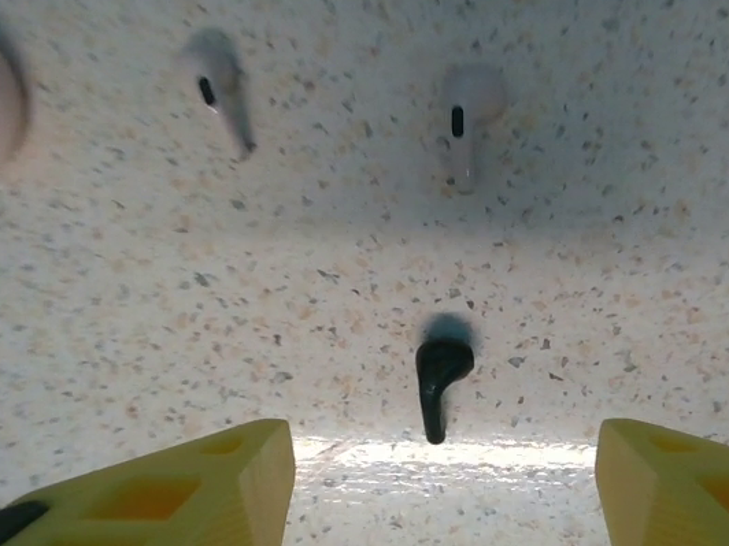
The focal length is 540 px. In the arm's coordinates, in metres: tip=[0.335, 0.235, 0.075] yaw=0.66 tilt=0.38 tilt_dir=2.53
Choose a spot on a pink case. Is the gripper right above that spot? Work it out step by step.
Pink case: pixel (4, 106)
Where the gripper would land: (467, 353)
Gap right in the picture ≈ -0.130 m
Gap up in the picture ≈ 0.071 m
Picture right, in the arm's axes = (cos(yaw), sin(yaw)) = (cos(0.66), sin(0.66)) = (0.790, 0.613)
Picture up, in the arm's axes = (-sin(yaw), cos(yaw)) = (-0.613, 0.790)
Move = gap right × picture right + gap up × picture up = -0.130 × (0.790, 0.613) + 0.071 × (-0.613, 0.790) = (-0.146, -0.024) m
Goal = tip + move = (0.335, 0.235) + (-0.146, -0.024) = (0.189, 0.211) m
Distance to move = √((-0.146)² + (-0.024)²) = 0.148 m
Lined up (within 0.02 m)? 0.148 ≥ 0.02, so no
